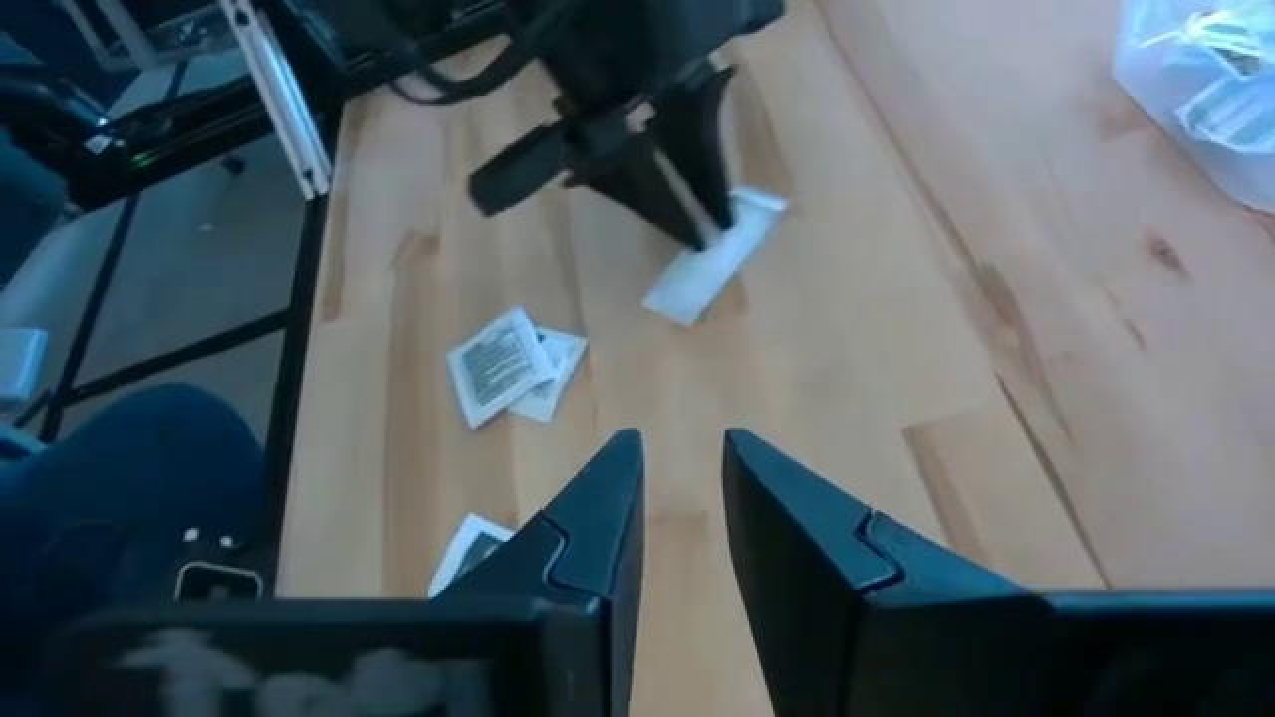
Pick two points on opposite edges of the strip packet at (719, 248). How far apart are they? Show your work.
Physical size ≈ 9.0 cm
Endpoints: (664, 315), (767, 193)
Size in the image = √((767 - 664)² + (315 - 193)²) = 160 px
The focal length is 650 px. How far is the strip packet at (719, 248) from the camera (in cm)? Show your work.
Depth = focal length · physical size / size in the image = 650 · 9.0 / 160 = 36.6 cm
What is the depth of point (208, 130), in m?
0.566
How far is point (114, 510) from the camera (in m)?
0.512
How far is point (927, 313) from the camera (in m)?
0.293
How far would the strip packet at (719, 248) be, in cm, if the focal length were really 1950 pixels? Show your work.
Depth = focal length · physical size / size in the image = 1950 · 9.0 / 160 = 109.7 cm
